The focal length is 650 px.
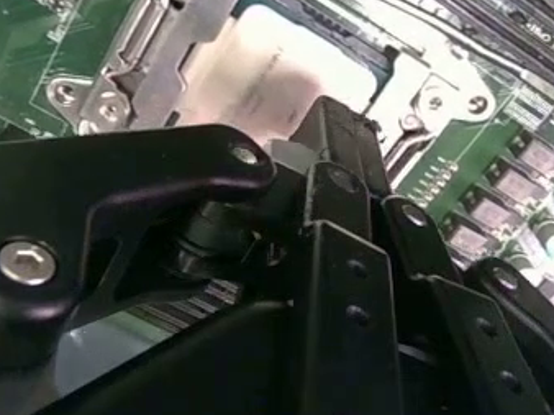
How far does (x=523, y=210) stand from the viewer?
0.190 meters

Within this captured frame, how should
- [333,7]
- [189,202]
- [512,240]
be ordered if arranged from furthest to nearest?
[512,240] > [333,7] > [189,202]

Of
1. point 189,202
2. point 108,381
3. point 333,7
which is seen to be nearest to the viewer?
point 108,381

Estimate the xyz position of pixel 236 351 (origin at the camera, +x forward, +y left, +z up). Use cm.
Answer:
(7.9, 0.5, -1.7)

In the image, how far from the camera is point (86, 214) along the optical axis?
82mm

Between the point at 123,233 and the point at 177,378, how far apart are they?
2.8 centimetres

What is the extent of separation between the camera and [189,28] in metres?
0.157

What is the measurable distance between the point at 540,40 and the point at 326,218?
9.4cm

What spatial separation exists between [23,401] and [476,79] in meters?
0.139

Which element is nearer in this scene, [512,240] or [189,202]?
[189,202]

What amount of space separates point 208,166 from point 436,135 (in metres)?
0.089

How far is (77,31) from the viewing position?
0.164 metres

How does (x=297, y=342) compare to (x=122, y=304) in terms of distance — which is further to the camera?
(x=122, y=304)

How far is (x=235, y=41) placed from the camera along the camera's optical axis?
0.158 metres

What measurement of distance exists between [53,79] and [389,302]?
0.119m

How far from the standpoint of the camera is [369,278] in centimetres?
9.3

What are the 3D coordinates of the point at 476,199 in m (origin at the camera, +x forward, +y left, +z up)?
(0.184, -0.057, 0.002)

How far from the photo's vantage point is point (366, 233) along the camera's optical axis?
0.109m

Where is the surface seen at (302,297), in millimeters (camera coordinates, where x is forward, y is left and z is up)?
(85, -3, -12)

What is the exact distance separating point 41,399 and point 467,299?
0.204 ft

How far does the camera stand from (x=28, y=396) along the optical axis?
0.230 feet

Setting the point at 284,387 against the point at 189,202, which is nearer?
the point at 284,387

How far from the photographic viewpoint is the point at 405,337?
0.103 metres
